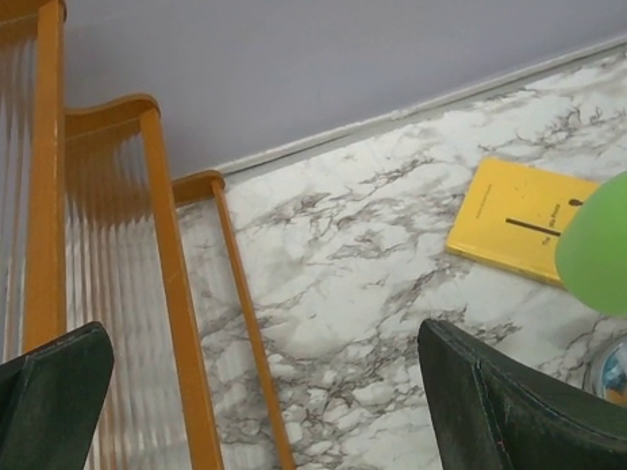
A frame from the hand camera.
The spot at (56, 112) — depth (centimeters)? Close to 36.8 cm.
Does the spot at (449, 251) sit beyond the 130 cm mark from the camera? True or false? false
Is the spot at (368, 454) more than 100 cm from where the picture was taken? True or false? false
How far back from the lens is the spot at (391, 307) (centimeters)? 57.7 cm or so.
the spot at (279, 328) or the spot at (465, 139) nearer to camera The spot at (279, 328).
Is the spot at (24, 247) out past 40 cm from the camera? True or false? false
How much distance lies between the spot at (279, 328) and the spot at (24, 247), point to point (centimeters)? About 30.7 cm apart.
